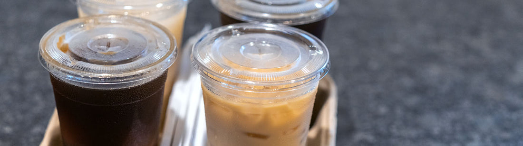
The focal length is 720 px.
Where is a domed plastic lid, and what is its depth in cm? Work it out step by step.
Location: (107, 50)
Edge pixels: (39, 51), (175, 49)
Size in pixels = √((175 - 39)² + (51 - 49)²) = 136 px
Actual size ≈ 9.9 cm
Depth = focal length · actual size / size in pixels = 720 · 9.9 / 136 = 52.4 cm
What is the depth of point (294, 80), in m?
0.508
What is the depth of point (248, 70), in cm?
51.9
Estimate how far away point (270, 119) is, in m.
0.527
